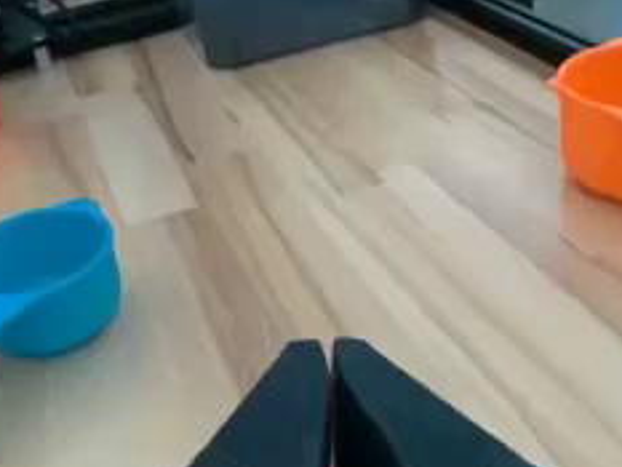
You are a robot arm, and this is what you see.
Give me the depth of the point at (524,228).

42 centimetres

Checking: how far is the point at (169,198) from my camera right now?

48 centimetres

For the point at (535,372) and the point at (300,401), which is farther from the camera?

the point at (535,372)

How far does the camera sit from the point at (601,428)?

31 centimetres

